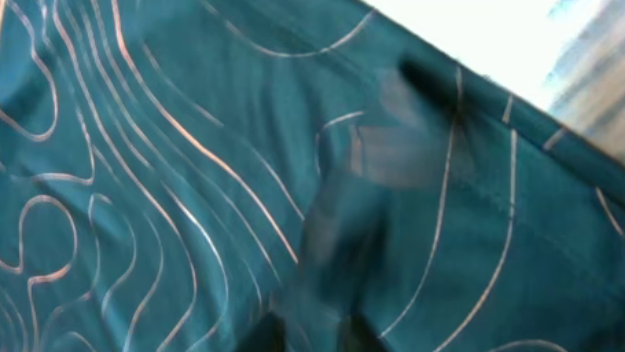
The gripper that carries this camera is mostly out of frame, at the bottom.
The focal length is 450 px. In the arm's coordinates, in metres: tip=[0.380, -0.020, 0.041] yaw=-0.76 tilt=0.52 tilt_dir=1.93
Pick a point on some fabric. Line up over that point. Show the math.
Fabric: pixel (239, 139)
Where the gripper would land: (382, 257)
Gap right in the picture ≈ -0.055 m
Gap up in the picture ≈ 0.033 m
Picture right, in the arm's axes = (cos(yaw), sin(yaw)) = (cos(-0.76), sin(-0.76)) = (0.725, -0.689)
Picture up, in the arm's axes = (-sin(yaw), cos(yaw)) = (0.689, 0.725)
Move = gap right · picture right + gap up · picture up = -0.055 · (0.725, -0.689) + 0.033 · (0.689, 0.725) = (-0.017, 0.062) m
Goal = tip + move = (0.380, -0.020) + (-0.017, 0.062) = (0.363, 0.042) m
Distance to move = √((-0.017)² + 0.062²) = 0.064 m
Lined up already (within 0.02 m)? 0.064 ≥ 0.02, so no
